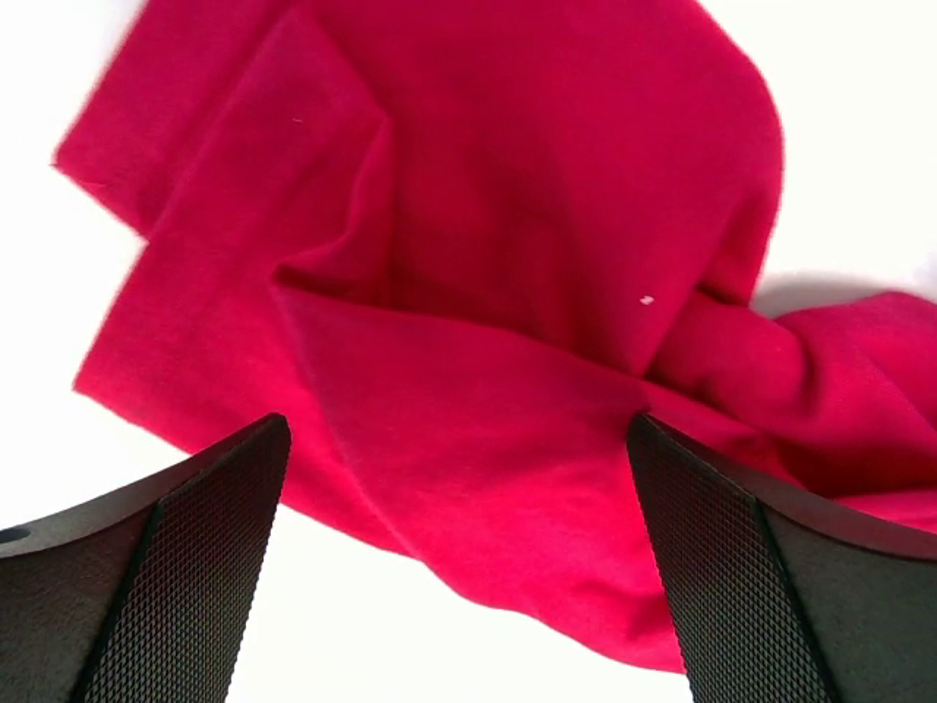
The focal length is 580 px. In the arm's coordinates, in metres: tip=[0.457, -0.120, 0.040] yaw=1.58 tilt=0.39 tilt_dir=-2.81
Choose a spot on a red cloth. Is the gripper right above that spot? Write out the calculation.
Red cloth: at (457, 235)
Spot straight below the gripper: (457, 425)
Error right in the image ~ -0.002 m
Error up in the image ~ 0.046 m
Image right, in the arm's axes = (cos(yaw), sin(yaw)) = (cos(1.58), sin(1.58)) = (-0.009, 1.000)
Image up, in the arm's axes = (-sin(yaw), cos(yaw)) = (-1.000, -0.009)
Move = error right * image right + error up * image up = -0.002 * (-0.009, 1.000) + 0.046 * (-1.000, -0.009) = (-0.046, -0.002) m
Goal = tip + move = (0.457, -0.120) + (-0.046, -0.002) = (0.411, -0.122) m
Distance to move = sqrt((-0.046)**2 + (-0.002)**2) = 0.046 m
Lined up (within 0.02 m)? 0.046 >= 0.02, so no
